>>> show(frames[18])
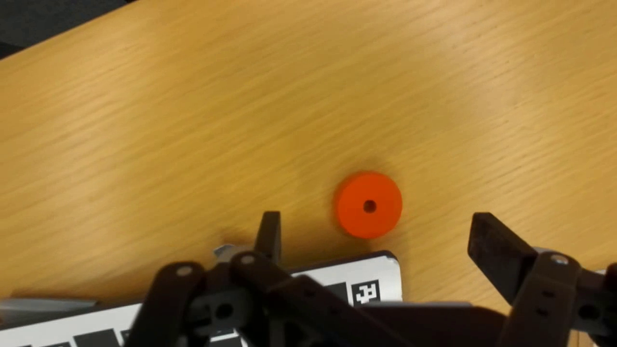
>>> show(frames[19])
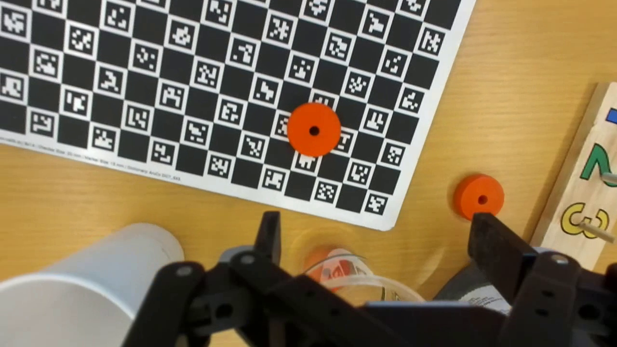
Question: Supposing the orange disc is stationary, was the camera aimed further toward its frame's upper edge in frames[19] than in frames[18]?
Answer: no

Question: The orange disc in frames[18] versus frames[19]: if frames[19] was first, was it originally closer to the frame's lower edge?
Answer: no

